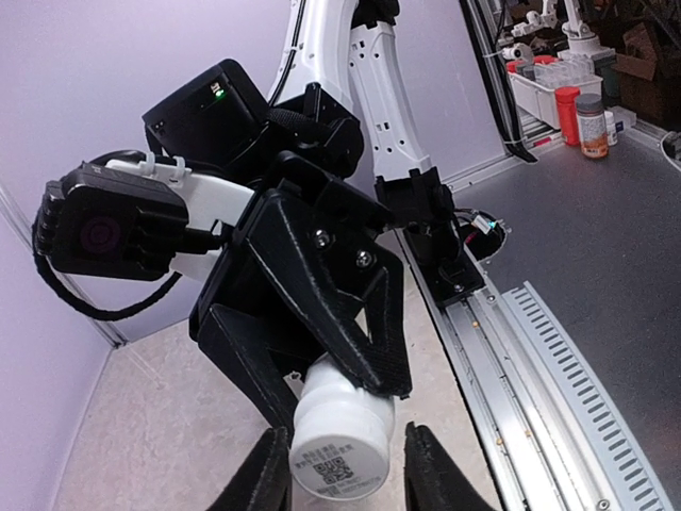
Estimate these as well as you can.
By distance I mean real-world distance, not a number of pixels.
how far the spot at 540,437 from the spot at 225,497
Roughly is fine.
That's roughly 0.32 meters.
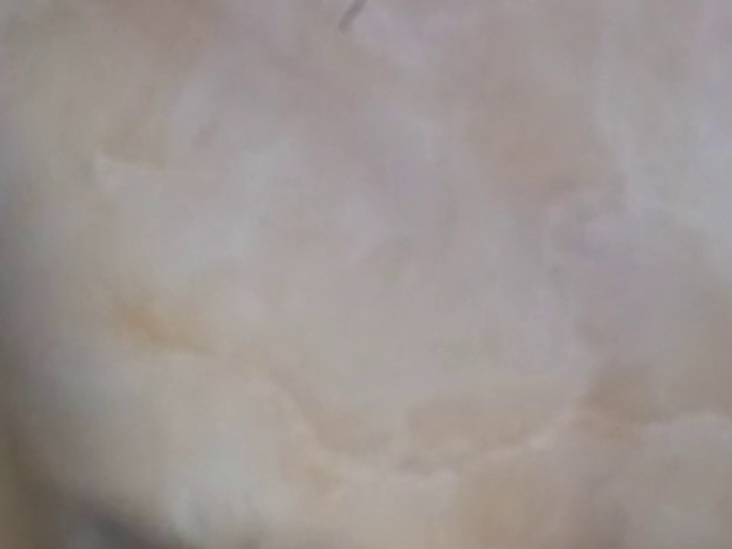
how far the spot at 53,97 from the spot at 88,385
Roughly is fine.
That's roughly 0.04 meters.
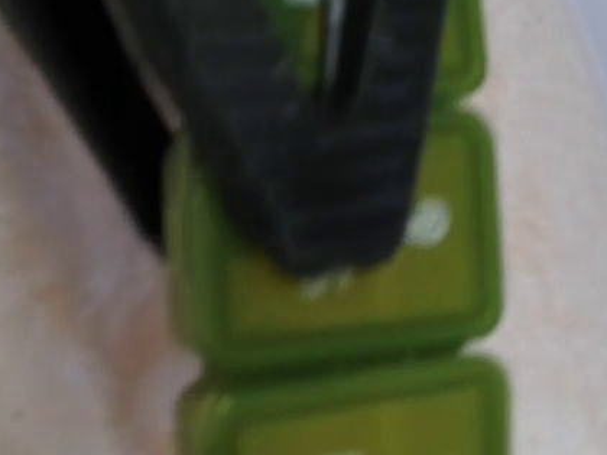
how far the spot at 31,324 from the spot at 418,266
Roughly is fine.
That's roughly 0.14 meters.
